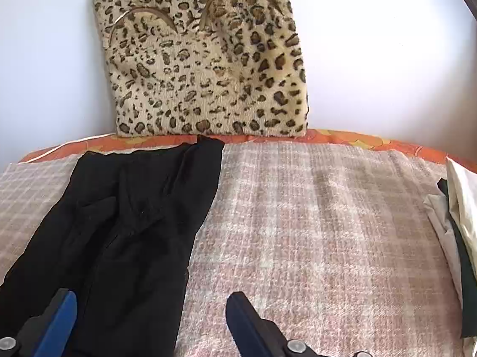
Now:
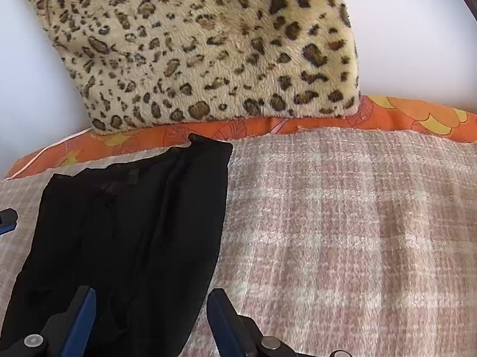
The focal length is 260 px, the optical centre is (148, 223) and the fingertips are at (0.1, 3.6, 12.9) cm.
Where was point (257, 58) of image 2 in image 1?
[246, 97]
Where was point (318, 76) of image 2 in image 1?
[281, 110]
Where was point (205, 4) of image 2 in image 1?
[221, 60]
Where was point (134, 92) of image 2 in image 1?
[159, 108]
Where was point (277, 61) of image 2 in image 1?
[257, 100]
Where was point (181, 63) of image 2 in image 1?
[197, 93]
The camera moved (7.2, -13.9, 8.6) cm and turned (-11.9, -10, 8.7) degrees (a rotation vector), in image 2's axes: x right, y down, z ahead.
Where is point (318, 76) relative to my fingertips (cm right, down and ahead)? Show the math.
Same point in image 1: (281, 110)
Lens distortion: too large to triangulate
Depth ≈ 17.2 cm
Right of the camera ≈ 15.7 cm
Down from the camera ≈ -13.6 cm
From the fingertips = (right, down, depth) - fingertips = (15.7, -13.6, 17.2) - (0.1, 3.6, 12.9) = (15.6, -17.2, 4.3) cm
Would closing now pinch that exact spot? no
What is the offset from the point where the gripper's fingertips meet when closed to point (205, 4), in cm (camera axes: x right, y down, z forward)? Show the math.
Same point in image 1: (221, 60)
Lens distortion: significant, but it mostly cancels in the depth
Corrected for the turn = (221, 60) rotated by (11.9, 10, -8.7) degrees = (255, -60)
Disparity in y = -60 - 4 = -64 px
Pixels from centre = -60 - 223 = -283 px
Depth = (focal length · move down - pixels from centre · move ahead) / disparity = (260 · (-13.9) - (-283) · 8.6) / (-64) = (-3614 - (-2433.8)) / (-64) = -1180.2 / (-64) = 18.4 cm
Right of the camera ≈ 5.7 cm
Down from the camera ≈ -21.8 cm
From the fingertips = (right, down, depth) - fingertips = (5.7, -21.8, 18.4) - (0.1, 3.6, 12.9) = (5.6, -25.4, 5.5) cm
Would closing now pinch that exact spot? no
